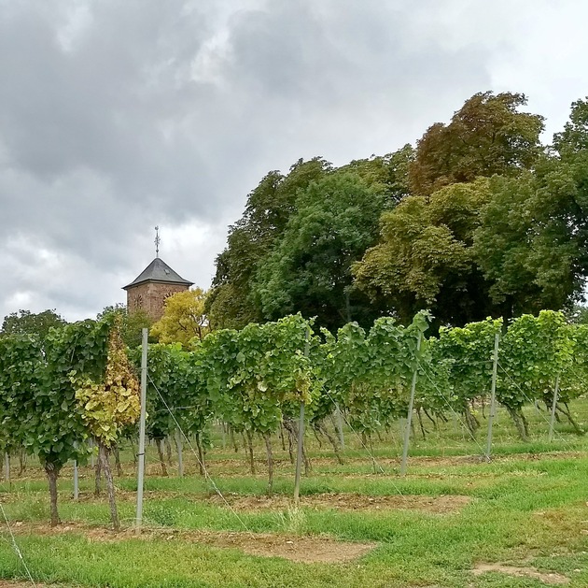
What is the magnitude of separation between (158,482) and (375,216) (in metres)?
18.9

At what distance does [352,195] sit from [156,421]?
54.9 feet

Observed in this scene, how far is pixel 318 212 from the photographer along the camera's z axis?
1056 inches

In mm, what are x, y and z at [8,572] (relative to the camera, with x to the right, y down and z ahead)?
(-2482, 2421, 5699)

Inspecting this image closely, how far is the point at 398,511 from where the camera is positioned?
7.46 metres

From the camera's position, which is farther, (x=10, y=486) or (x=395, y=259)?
(x=395, y=259)

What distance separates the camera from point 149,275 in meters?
76.6

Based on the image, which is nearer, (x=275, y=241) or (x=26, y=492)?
(x=26, y=492)

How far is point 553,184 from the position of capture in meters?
20.9

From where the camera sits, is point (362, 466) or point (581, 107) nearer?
point (362, 466)

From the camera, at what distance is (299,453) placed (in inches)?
339

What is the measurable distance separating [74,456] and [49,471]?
490mm

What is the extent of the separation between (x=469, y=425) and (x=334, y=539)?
11009 mm

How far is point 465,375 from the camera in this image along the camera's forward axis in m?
15.3

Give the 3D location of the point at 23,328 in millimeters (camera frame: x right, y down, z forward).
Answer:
(-17511, 2238, 42438)

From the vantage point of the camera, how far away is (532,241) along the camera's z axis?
22.4 metres

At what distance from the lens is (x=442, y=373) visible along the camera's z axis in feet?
48.5

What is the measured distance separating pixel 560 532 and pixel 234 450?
1334 cm

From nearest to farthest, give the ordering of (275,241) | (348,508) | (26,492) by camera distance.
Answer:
(348,508) → (26,492) → (275,241)

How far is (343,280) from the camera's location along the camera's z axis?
93.8 feet

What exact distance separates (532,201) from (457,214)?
363cm

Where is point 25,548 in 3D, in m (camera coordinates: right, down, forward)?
(-2.66, 2.52, 6.49)

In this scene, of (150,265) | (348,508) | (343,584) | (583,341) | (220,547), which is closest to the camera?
(343,584)
